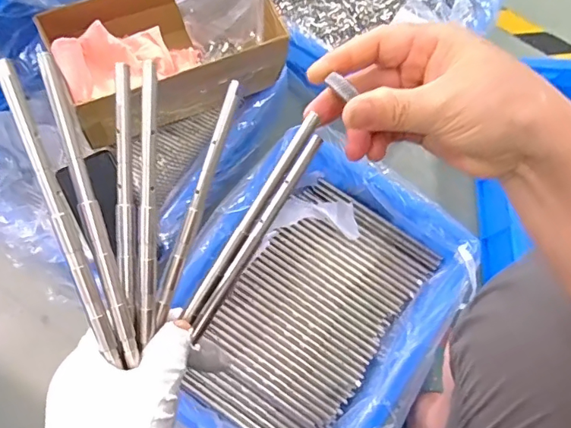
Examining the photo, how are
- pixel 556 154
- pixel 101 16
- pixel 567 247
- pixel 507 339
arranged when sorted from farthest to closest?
pixel 101 16
pixel 507 339
pixel 567 247
pixel 556 154

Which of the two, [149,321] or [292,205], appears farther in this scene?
[292,205]

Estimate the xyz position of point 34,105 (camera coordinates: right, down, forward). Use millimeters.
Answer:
(-348, -149, 634)

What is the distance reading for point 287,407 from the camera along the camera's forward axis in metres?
0.622

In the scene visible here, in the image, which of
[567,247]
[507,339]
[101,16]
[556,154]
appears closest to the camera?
[556,154]

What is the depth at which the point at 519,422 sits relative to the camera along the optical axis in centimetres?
34.2

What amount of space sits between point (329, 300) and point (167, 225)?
0.828 feet

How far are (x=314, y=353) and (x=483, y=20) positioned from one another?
1.822 ft

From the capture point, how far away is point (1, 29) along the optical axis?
58.3 centimetres

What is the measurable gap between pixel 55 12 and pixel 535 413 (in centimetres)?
64.9

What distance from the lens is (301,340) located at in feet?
2.120

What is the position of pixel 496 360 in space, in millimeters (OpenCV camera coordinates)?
(161, 113, 364)

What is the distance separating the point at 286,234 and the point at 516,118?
473mm

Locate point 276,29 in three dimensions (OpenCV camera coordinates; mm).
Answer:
(-12, -234, 611)

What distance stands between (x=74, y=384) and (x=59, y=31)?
505 mm

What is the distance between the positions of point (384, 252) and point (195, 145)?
1.024 ft

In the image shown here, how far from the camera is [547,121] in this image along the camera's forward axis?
23.4cm

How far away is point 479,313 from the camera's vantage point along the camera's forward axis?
38.7cm

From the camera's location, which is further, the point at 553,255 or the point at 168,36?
the point at 168,36

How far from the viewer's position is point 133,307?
0.243m

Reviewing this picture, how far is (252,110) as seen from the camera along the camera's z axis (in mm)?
652

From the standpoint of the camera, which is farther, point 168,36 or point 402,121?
point 168,36

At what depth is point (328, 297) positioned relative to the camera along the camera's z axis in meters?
0.670
